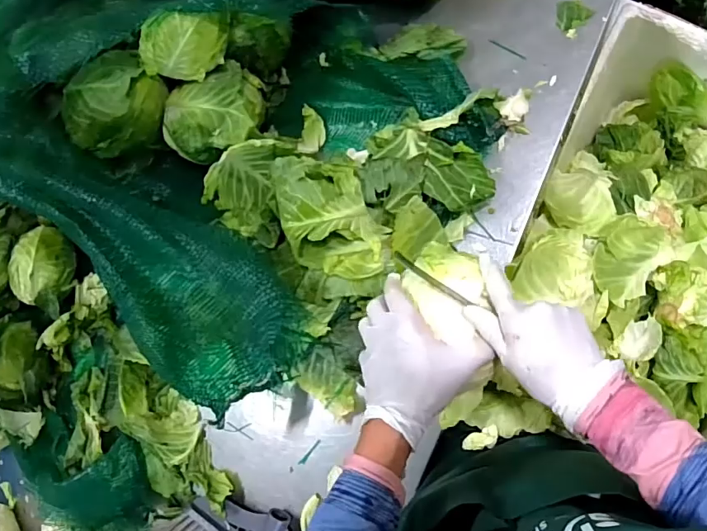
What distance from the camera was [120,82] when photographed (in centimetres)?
54.2

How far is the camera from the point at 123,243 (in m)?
0.528

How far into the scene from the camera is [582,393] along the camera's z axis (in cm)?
34.6

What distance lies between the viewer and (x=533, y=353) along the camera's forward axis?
1.216 ft

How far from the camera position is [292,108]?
68.9cm

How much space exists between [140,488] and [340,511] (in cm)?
43.1

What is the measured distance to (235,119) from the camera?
23.21 inches

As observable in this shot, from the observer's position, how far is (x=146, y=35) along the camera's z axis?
534 millimetres

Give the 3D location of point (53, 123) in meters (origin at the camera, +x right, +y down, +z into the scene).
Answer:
(-0.395, -0.195, 0.555)

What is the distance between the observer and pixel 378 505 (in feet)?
1.111

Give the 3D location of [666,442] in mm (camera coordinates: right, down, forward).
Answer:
(223, 123, 297)

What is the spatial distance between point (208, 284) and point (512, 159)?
36.5cm

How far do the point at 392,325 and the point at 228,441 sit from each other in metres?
0.350

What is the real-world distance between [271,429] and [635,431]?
17.36 inches

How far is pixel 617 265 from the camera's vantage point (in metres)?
0.552

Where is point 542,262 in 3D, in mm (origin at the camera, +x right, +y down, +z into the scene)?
(221, -6, 570)
